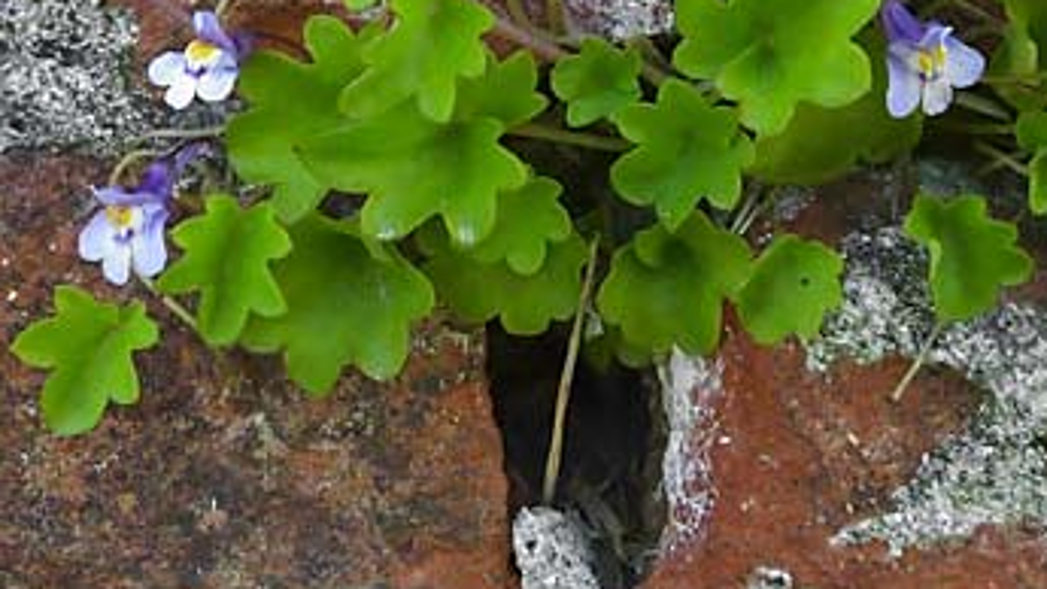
From the lens, the red brick seen at column 116, row 508 is about 34.6 centimetres away.
From the lens, the green lobed leaf seen at column 435, row 156 is about 32.8 centimetres away.
The true length of the green lobed leaf seen at column 435, row 156, not its pixel size, is 2.4 centimetres.
